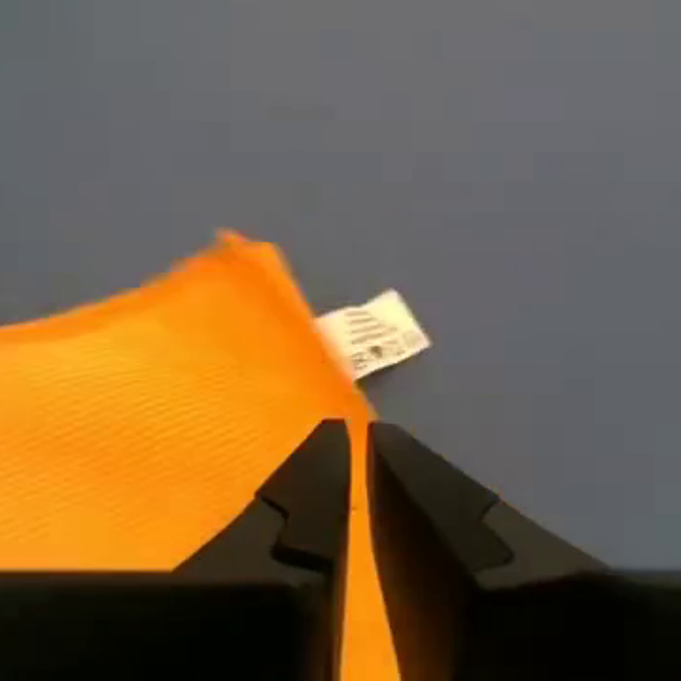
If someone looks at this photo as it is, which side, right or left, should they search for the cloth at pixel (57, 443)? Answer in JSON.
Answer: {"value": "left"}
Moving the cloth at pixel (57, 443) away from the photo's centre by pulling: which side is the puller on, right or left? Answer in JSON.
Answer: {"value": "left"}
